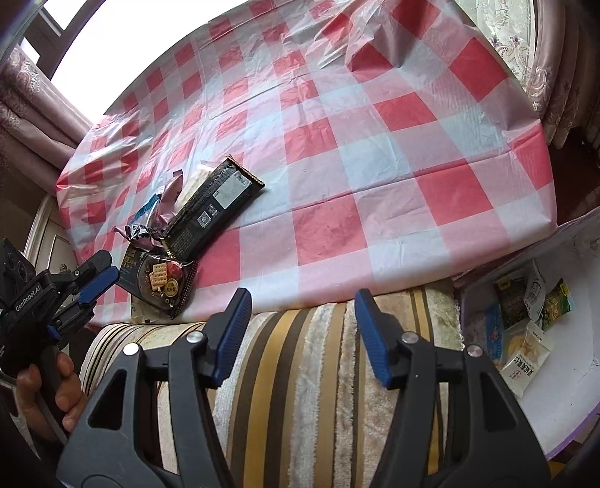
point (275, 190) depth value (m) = 0.22
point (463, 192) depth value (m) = 0.15
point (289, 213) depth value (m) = 0.21
